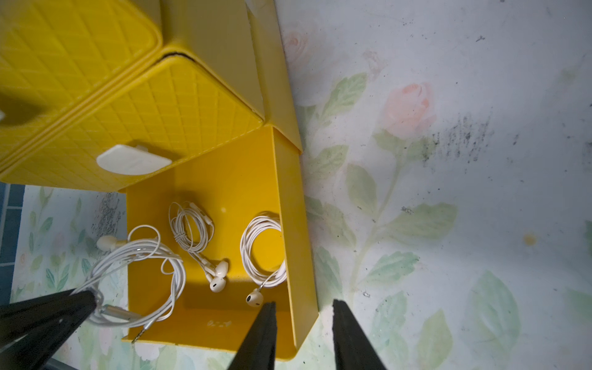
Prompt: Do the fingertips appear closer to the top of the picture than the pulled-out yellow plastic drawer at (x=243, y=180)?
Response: no

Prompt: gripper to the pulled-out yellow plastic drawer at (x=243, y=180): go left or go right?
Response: left

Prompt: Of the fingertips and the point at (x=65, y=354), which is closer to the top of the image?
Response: the fingertips

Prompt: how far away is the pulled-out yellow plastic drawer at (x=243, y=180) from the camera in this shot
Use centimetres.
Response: 24.5

